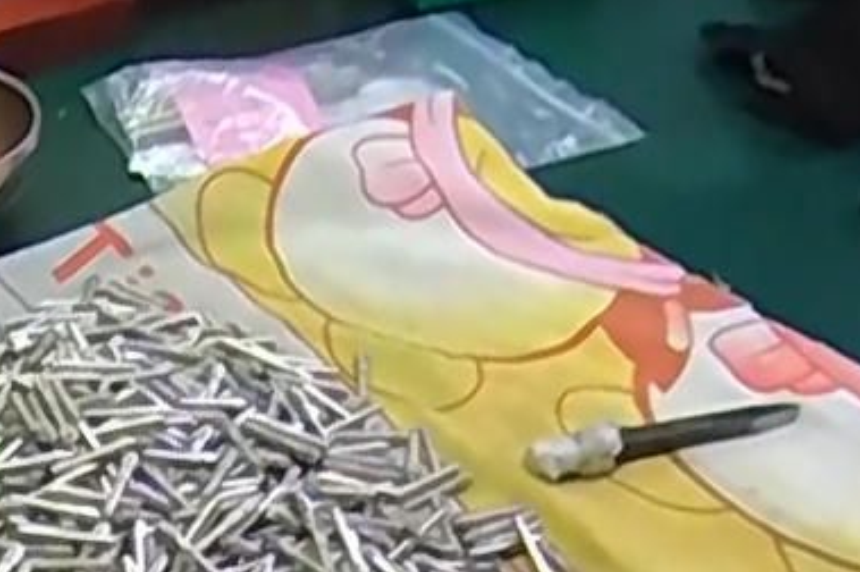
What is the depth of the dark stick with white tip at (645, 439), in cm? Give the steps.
Edges: (528, 468), (796, 402)
Real size ≈ 9.9 cm
Size in pixels = √((796 - 528)² + (468 - 402)²) = 276 px
Focal length ≈ 1420 px
Depth = focal length × real size / size in pixels = 1420 × 9.9 / 276 = 50.9 cm
